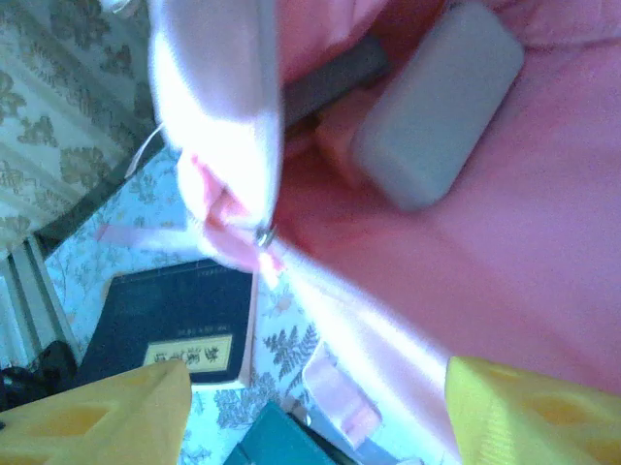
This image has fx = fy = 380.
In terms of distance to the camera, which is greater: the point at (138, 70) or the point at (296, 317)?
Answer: The point at (138, 70).
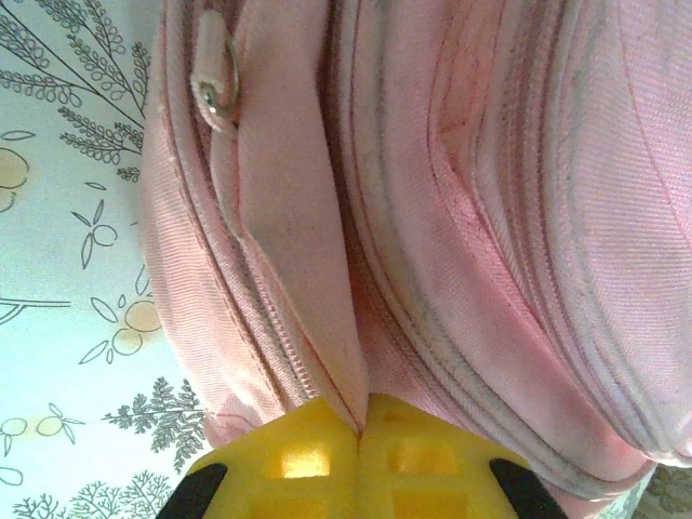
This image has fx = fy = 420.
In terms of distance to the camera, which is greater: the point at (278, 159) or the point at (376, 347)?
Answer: The point at (376, 347).
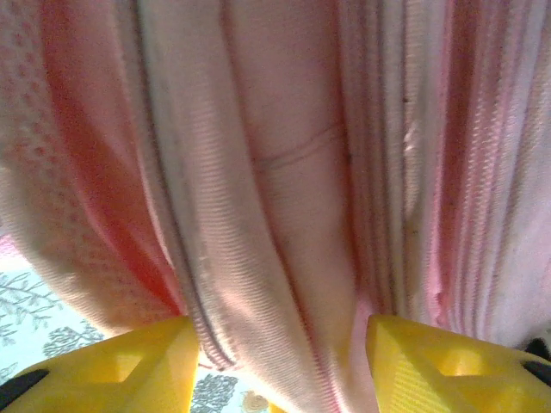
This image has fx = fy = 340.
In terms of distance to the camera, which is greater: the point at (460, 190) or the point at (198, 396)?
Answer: The point at (198, 396).
